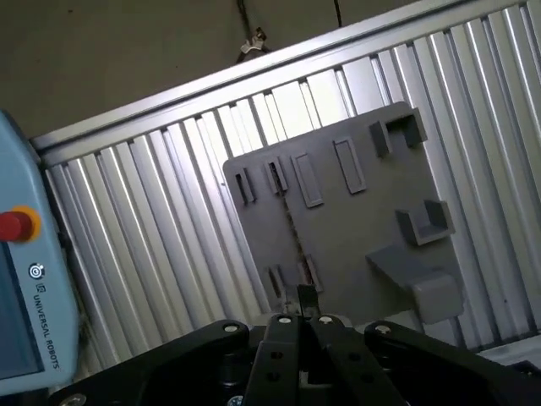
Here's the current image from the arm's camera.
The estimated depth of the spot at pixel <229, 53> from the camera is 110 cm.
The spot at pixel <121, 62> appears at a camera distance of 113 cm.
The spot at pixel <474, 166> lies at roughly 35 cm from the camera.
